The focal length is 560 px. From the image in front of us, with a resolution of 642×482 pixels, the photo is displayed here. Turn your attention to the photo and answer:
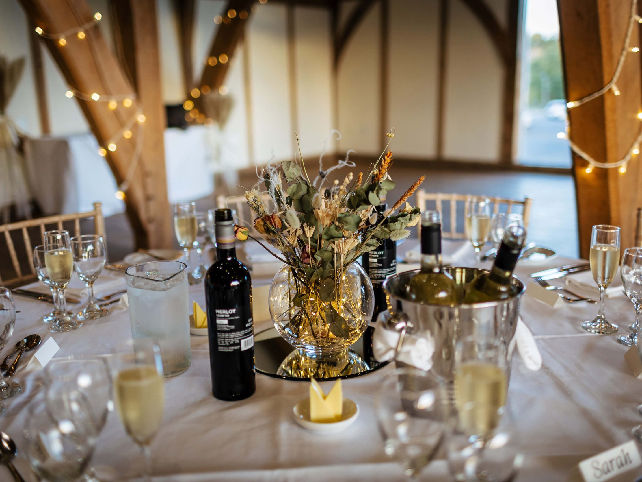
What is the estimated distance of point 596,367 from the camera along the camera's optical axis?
119cm

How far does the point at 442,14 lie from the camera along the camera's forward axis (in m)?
8.79

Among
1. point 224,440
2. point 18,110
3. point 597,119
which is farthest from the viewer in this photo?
point 18,110

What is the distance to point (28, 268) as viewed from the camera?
14.7ft

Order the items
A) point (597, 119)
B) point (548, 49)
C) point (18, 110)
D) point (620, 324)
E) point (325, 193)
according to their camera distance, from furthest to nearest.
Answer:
point (548, 49), point (18, 110), point (597, 119), point (620, 324), point (325, 193)

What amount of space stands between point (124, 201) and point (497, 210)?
8.54 ft

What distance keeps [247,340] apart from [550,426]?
1.85 ft

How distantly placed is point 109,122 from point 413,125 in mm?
6897

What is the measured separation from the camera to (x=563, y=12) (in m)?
2.49

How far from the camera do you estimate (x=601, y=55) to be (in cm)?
248

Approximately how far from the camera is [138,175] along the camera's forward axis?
374cm

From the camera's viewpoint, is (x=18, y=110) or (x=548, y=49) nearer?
(x=18, y=110)

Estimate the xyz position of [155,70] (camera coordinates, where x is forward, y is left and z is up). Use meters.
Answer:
(3.73, 1.11, 1.14)

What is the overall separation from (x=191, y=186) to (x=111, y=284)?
5.19m

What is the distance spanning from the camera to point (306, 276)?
1.14m

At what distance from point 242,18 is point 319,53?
301cm

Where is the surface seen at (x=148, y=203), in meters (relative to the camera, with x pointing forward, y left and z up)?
(3.85, 1.19, 0.26)

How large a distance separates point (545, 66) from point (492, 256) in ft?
24.5

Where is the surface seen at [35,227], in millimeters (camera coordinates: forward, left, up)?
(5571, 2844, 138)

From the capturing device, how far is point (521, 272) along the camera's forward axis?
6.08 ft

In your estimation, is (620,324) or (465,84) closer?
(620,324)

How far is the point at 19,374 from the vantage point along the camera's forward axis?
122 centimetres
